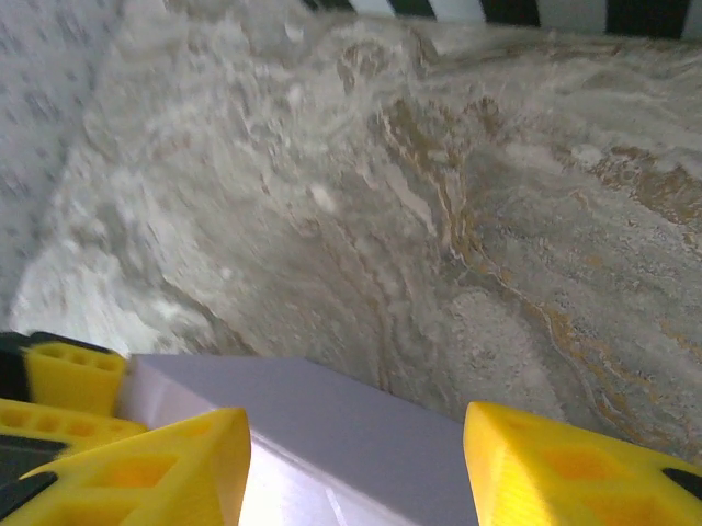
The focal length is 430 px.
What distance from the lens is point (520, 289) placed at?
0.846 ft

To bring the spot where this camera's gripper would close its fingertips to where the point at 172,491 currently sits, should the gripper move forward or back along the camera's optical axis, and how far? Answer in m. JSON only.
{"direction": "back", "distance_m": 0.034}

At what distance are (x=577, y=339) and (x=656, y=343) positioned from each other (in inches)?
1.44

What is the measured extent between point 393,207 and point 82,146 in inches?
18.72

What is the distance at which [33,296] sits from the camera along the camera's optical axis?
54.4 cm

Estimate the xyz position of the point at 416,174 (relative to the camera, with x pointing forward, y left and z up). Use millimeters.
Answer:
(309, -46, 64)

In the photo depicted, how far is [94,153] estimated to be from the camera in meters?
0.54

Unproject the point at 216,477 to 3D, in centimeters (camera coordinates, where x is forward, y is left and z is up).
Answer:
(7.4, 2.4, -3.7)

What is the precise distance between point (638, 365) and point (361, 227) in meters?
0.19

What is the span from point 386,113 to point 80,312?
1.334 feet

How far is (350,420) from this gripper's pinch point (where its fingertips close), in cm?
11.9

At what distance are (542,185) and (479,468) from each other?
221 mm

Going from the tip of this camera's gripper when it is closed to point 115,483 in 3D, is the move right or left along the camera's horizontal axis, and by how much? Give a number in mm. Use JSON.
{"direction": "left", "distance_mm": 39}

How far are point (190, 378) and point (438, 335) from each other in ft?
0.50

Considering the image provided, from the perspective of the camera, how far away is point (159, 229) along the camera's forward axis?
1.454 feet

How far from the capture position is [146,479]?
0.237 feet

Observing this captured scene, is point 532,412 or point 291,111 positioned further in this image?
point 291,111

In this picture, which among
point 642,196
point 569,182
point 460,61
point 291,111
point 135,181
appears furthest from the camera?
point 135,181

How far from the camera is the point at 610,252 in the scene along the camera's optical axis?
9.38 inches

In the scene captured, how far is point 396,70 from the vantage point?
337 mm

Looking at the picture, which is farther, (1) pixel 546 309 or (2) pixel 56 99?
(2) pixel 56 99

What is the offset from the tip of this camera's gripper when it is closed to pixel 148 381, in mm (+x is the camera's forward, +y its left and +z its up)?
(101, 94, -19)

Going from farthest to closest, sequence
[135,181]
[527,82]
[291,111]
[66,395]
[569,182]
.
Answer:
[135,181], [291,111], [527,82], [569,182], [66,395]

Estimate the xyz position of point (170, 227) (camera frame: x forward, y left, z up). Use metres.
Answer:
(0.435, 0.185, 0.037)

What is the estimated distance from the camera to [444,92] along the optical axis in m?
0.31

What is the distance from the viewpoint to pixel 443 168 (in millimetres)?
300

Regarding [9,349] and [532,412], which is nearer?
[9,349]
